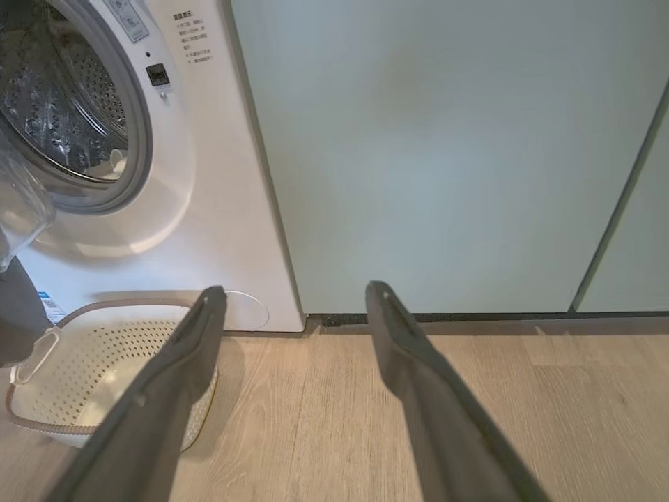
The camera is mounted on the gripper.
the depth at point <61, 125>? 59.4 centimetres
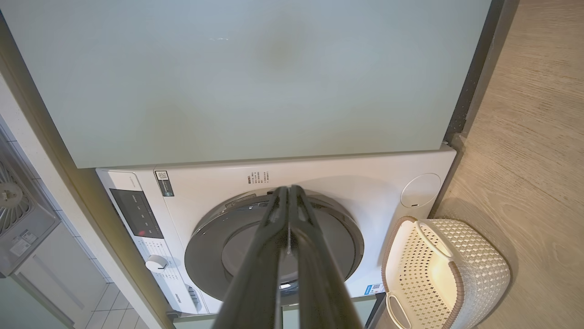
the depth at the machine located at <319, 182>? 51.6 centimetres
